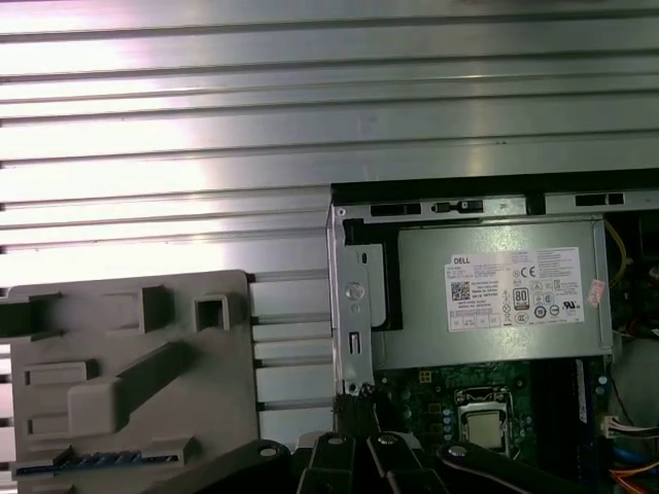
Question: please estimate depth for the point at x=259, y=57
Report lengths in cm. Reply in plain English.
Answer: From the lens, the point at x=259, y=57 is about 39 cm away.

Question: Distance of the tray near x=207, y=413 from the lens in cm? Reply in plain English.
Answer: The tray near x=207, y=413 has a depth from the camera of 37 cm.

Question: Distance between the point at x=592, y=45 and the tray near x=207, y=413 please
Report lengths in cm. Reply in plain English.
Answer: A straight line from the point at x=592, y=45 to the tray near x=207, y=413 would be 51 cm long.

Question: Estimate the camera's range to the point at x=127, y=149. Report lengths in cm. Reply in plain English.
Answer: From where the picture was taken, the point at x=127, y=149 is about 38 cm away.

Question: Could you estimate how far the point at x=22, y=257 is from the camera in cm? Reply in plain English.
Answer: As far as I can tell, the point at x=22, y=257 is 38 cm from the camera.

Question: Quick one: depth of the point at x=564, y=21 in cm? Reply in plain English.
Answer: From where the picture was taken, the point at x=564, y=21 is about 39 cm away.

